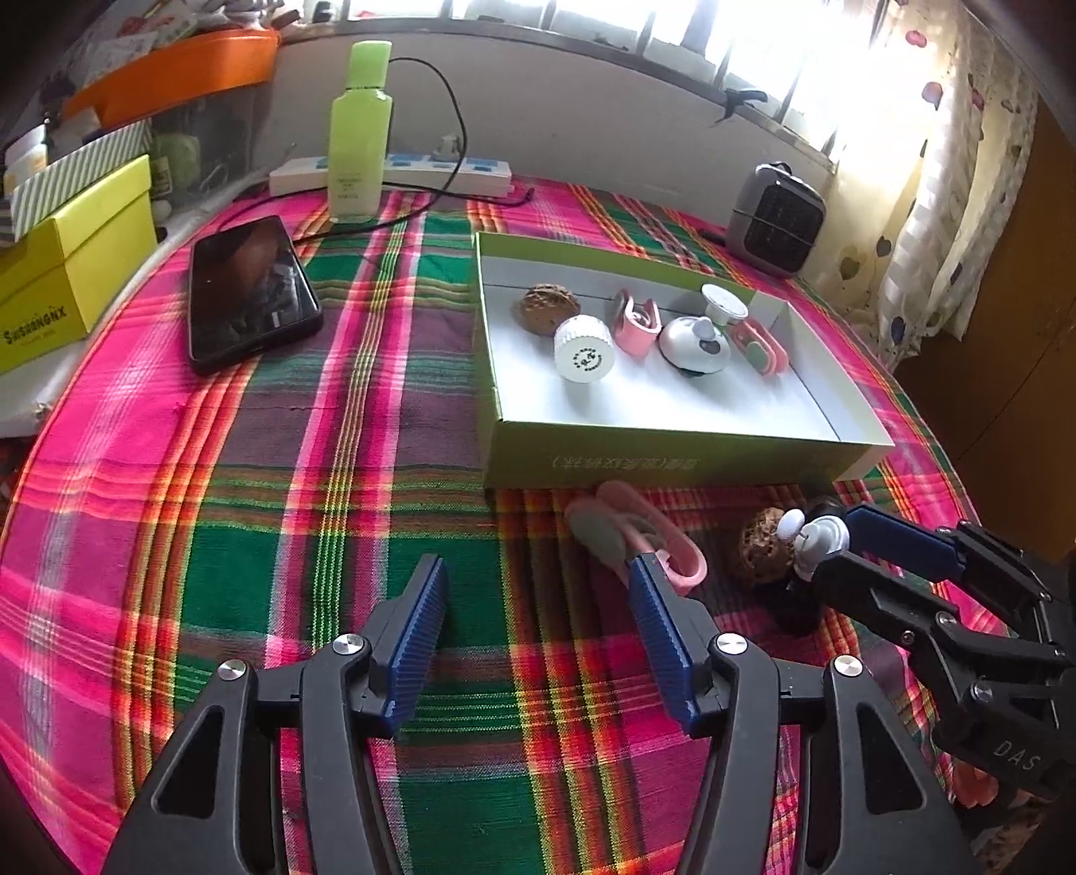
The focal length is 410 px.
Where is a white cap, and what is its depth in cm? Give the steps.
Position in the image: (584, 353)
Edge pixels: (584, 314), (584, 382)
Size in pixels = 382 - 314 = 68 px
Real size ~ 3.1 cm
Distance = focal length * real size / size in pixels = 410 * 3.1 / 68 = 18.7 cm
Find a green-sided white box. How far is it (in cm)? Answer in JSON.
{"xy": [711, 441], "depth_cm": 14.2}
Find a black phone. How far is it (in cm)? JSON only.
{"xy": [252, 302], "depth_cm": 17.1}
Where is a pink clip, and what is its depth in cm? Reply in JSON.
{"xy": [637, 329], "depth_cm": 20.7}
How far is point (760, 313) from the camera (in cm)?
27.2
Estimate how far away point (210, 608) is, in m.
0.096
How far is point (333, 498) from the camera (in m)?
0.132
